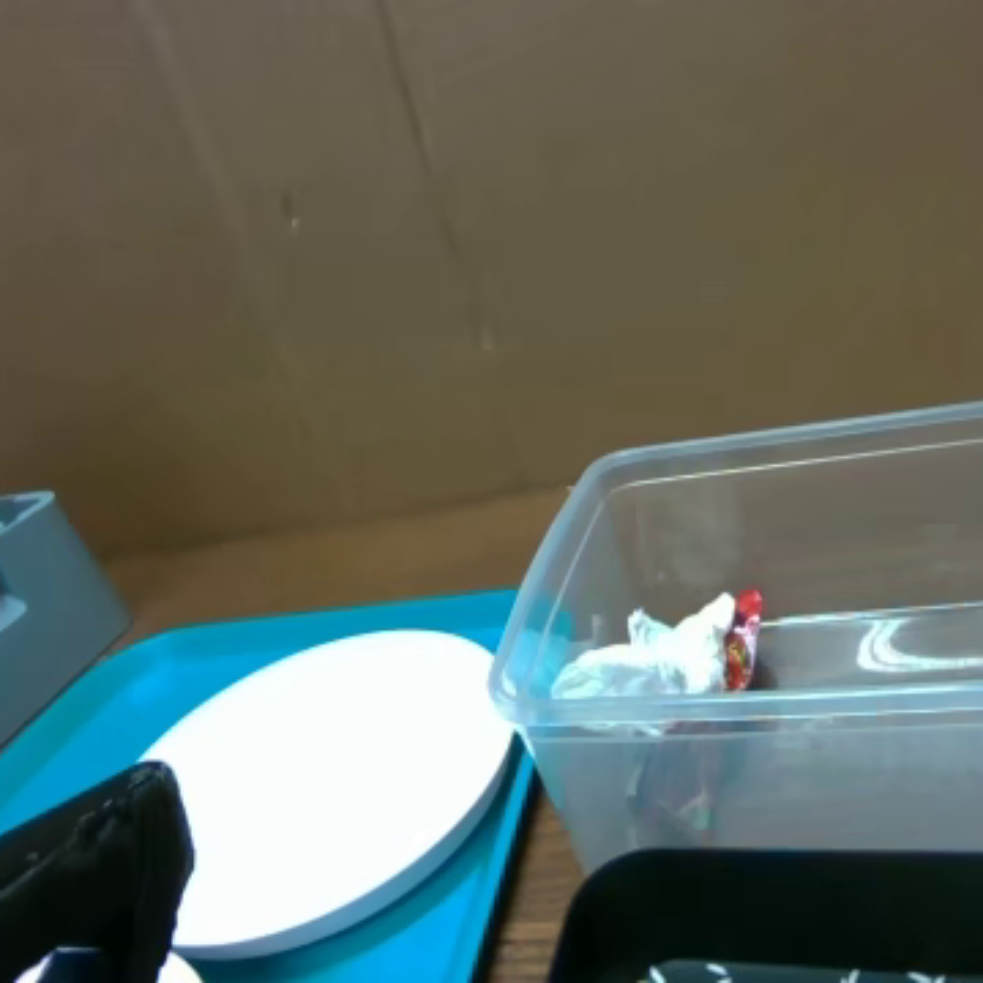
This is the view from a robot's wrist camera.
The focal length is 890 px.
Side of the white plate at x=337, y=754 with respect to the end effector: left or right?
Left.
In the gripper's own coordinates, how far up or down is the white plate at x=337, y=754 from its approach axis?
Down 216 millimeters.
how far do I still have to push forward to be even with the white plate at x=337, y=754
253 millimeters.
